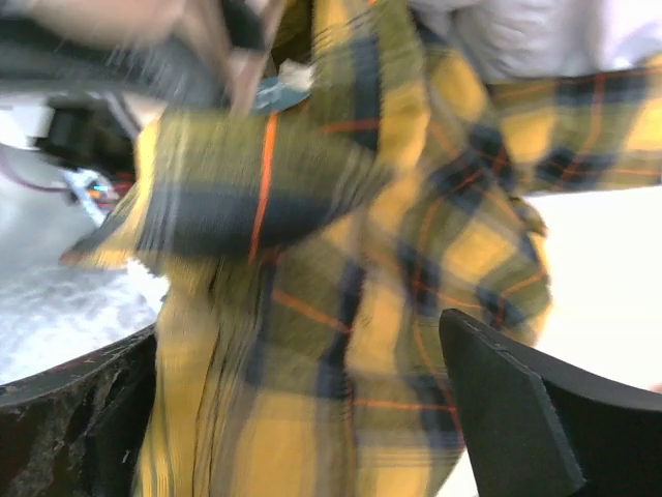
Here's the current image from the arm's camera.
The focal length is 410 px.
Comparing pixel (629, 188) and pixel (173, 342), the smaller distance from the camera belongs to pixel (173, 342).
The estimated depth of pixel (143, 318) from the camera is 56.9 centimeters.
The real-world distance between pixel (173, 342) and pixel (502, 125) is approximately 39.5 centimeters.
Comparing how far pixel (502, 125) and pixel (382, 74) are from the camera, the nearer is pixel (382, 74).
